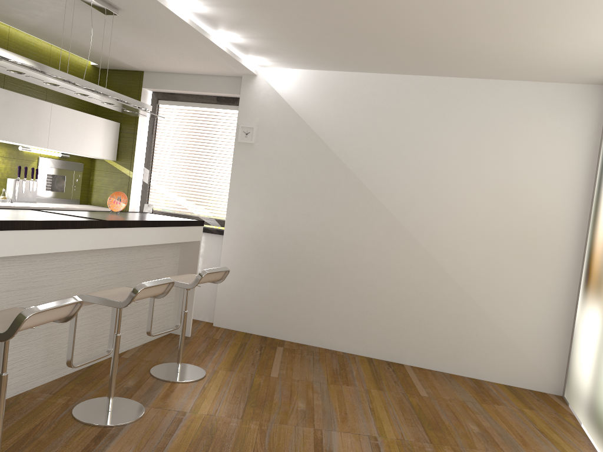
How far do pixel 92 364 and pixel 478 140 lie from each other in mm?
3804

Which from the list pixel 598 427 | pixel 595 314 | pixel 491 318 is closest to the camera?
pixel 598 427

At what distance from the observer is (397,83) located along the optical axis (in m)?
5.01

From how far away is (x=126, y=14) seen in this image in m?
3.93

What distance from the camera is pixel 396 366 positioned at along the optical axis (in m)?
4.90

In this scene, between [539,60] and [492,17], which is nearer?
[492,17]

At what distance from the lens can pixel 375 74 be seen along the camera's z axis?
16.6 ft

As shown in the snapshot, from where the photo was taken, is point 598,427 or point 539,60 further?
point 539,60

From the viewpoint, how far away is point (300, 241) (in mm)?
5287

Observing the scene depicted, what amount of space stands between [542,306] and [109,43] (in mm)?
4625

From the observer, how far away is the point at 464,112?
484 cm

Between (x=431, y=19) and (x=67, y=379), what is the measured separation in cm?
351

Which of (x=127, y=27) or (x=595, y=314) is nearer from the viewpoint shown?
(x=595, y=314)

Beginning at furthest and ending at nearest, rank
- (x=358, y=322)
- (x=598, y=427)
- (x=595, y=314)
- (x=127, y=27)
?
(x=358, y=322) > (x=127, y=27) > (x=595, y=314) > (x=598, y=427)

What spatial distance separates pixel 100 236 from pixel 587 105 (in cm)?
415

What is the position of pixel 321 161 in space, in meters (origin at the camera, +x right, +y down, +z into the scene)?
(0.20, -0.64, 5.22)

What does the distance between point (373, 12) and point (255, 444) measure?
2.85 m

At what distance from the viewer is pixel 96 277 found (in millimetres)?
3888

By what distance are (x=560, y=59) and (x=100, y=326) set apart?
4.08m

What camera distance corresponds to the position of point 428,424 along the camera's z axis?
11.9ft

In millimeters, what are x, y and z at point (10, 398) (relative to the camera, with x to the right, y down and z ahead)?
(-1799, 1066, 3233)

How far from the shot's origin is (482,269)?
4808 mm

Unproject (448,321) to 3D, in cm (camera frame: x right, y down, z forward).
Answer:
(138, 90, 490)
